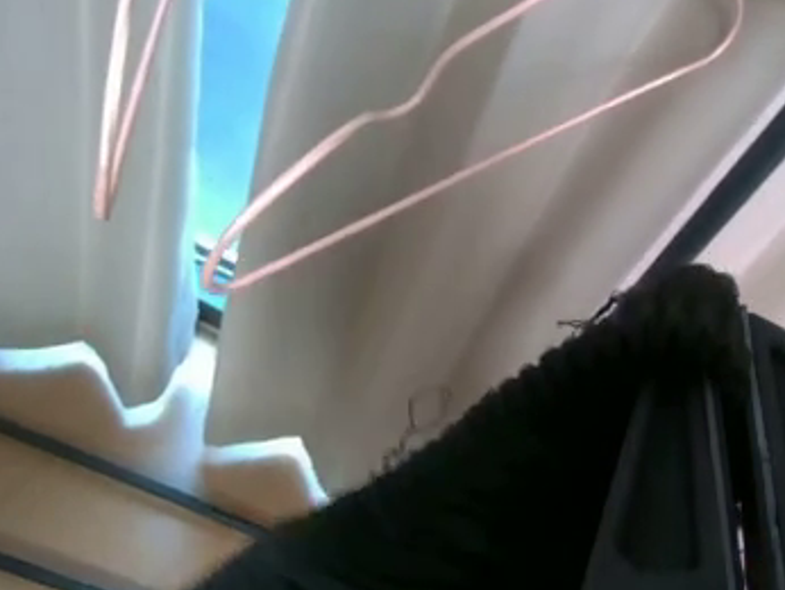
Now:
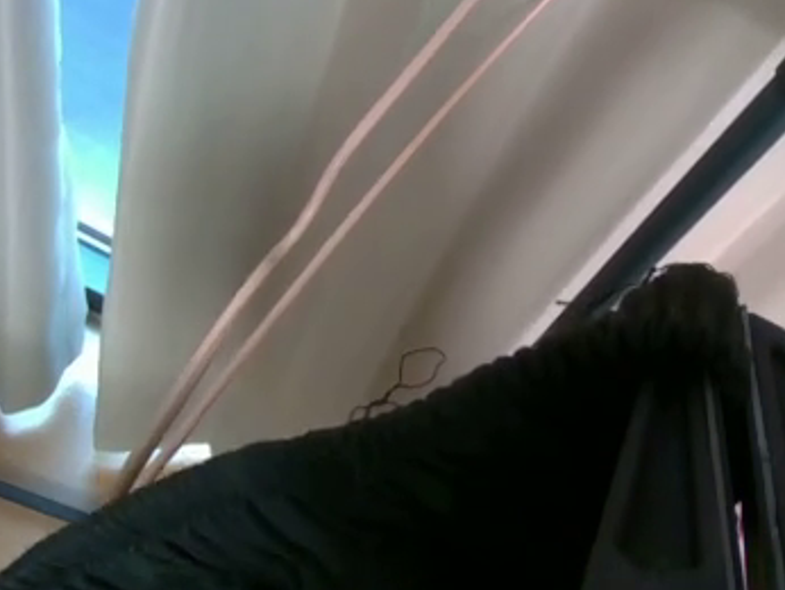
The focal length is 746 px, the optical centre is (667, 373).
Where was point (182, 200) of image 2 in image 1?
[297, 202]
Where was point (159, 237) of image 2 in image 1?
[275, 236]
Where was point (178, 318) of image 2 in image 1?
[283, 314]
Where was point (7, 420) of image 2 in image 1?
[127, 414]
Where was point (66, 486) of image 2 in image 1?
[177, 475]
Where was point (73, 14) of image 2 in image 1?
[213, 43]
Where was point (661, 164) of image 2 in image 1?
[724, 147]
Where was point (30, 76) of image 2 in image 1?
[177, 97]
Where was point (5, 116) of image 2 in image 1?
[152, 135]
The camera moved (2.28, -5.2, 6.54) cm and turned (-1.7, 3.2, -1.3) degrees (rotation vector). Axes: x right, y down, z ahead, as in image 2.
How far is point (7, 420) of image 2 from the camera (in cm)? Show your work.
Match in image 1: (127, 414)
Lens distortion: too large to triangulate
Estimated depth ≈ 103.6 cm
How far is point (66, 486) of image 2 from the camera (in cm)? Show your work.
Match in image 1: (177, 475)
Lens distortion: too large to triangulate
Estimated depth ≈ 104.0 cm
